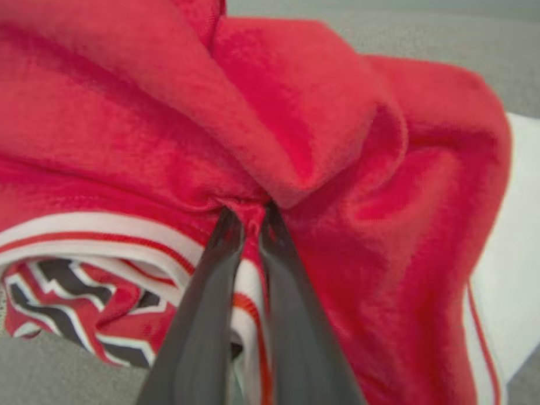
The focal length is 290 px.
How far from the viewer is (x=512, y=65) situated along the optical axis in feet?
0.56

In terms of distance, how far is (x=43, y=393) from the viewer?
0.13m

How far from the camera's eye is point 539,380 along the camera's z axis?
0.10 metres

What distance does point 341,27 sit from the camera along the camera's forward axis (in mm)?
213

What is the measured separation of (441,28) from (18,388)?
33.3 centimetres

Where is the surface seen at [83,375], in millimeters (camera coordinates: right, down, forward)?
(-88, 83, 127)

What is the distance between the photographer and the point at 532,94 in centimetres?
15.7

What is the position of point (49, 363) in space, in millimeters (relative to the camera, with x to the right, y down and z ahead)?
(-111, 82, 132)

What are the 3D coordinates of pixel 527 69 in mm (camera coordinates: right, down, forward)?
(148, -77, 167)

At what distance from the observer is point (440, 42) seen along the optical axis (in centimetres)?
18.8

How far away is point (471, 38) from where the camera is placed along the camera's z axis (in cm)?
18.7

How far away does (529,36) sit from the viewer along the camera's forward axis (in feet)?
0.60

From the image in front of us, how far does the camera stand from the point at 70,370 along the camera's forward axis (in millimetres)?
129

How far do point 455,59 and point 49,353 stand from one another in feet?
0.93
